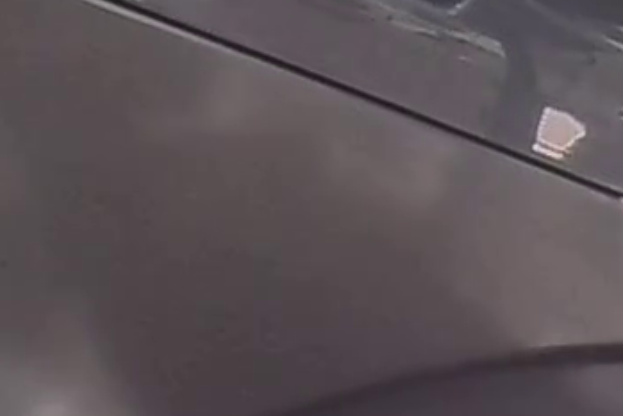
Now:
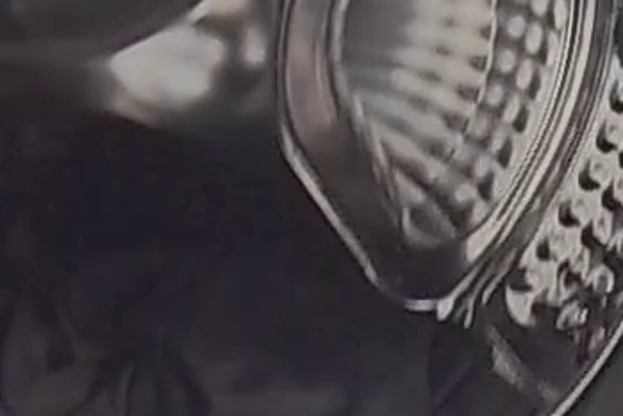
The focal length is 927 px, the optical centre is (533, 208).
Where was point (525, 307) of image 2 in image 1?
out of view
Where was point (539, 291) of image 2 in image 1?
out of view
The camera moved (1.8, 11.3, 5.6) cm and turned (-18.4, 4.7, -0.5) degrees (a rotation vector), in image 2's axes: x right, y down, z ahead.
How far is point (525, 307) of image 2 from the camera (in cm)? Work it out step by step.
In image 1: out of view, so can't triangulate
Depth ≈ 40.2 cm
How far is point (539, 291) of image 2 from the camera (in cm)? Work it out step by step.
In image 1: out of view, so can't triangulate
Depth ≈ 40.0 cm
